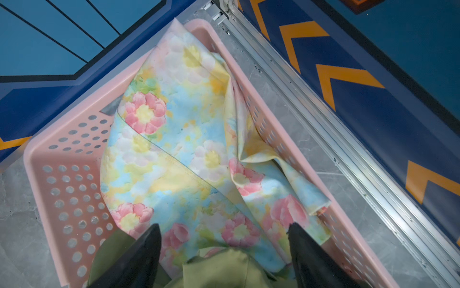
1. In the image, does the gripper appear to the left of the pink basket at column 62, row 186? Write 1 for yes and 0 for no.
0
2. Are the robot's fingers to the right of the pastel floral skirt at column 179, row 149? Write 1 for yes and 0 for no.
1
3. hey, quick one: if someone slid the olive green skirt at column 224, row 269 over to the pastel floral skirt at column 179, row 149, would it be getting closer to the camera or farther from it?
Farther
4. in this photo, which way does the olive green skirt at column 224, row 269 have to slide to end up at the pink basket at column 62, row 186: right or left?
Left
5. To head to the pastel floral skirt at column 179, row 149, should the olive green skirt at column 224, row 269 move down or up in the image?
Up
